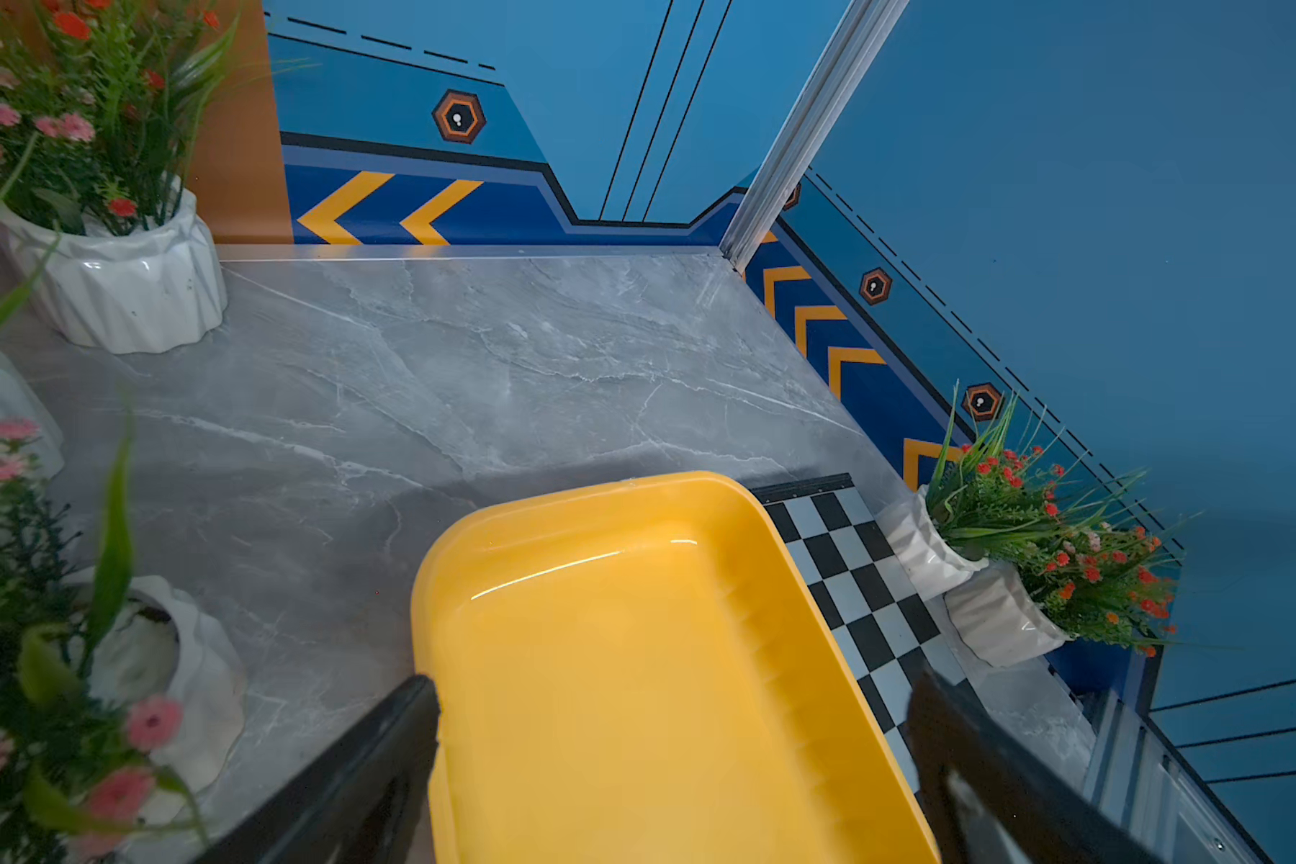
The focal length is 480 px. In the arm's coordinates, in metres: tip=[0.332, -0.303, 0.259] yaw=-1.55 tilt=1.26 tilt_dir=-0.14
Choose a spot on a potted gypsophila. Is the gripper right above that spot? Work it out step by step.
Potted gypsophila: pixel (112, 73)
Going straight down, the gripper lands at: (475, 828)
Error right in the picture: about -0.261 m
Error up in the picture: about 0.246 m
Picture right, in the arm's axes = (cos(yaw), sin(yaw)) = (cos(-1.55), sin(-1.55)) = (0.021, -1.000)
Picture up, in the arm's axes = (-sin(yaw), cos(yaw)) = (1.000, 0.021)
Move = error right * picture right + error up * picture up = -0.261 * (0.021, -1.000) + 0.246 * (1.000, 0.021) = (0.241, 0.266) m
New position = tip + move = (0.332, -0.303) + (0.241, 0.266) = (0.573, -0.037) m
Distance to move = sqrt(0.241^2 + 0.266^2) = 0.359 m
Lined up (within 0.02 m)? 0.359 >= 0.02, so no
